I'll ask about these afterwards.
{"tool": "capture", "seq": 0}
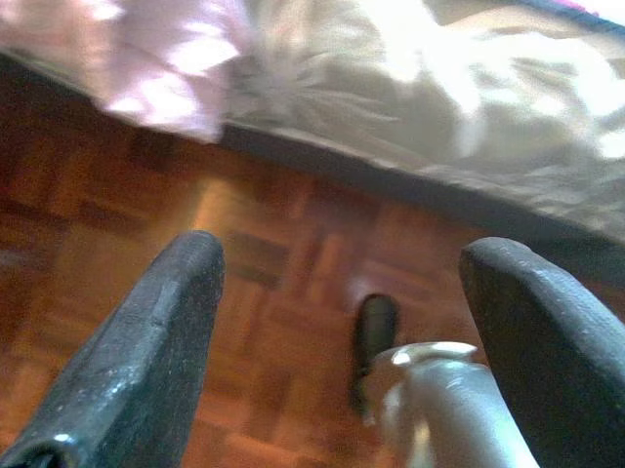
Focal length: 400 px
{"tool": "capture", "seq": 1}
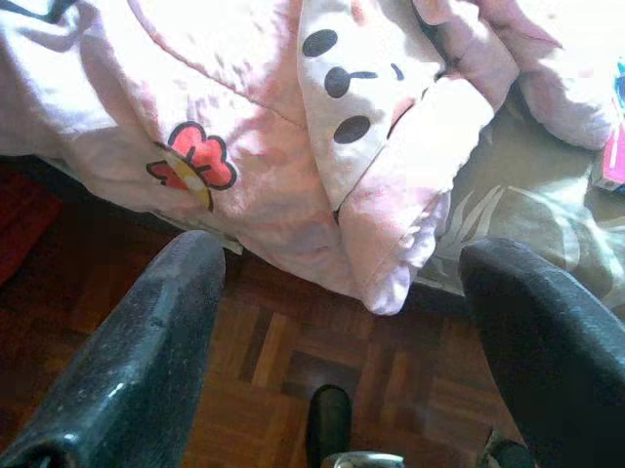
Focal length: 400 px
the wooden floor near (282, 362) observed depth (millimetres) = 682
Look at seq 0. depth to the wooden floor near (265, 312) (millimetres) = 696
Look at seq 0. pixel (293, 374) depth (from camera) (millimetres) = 687
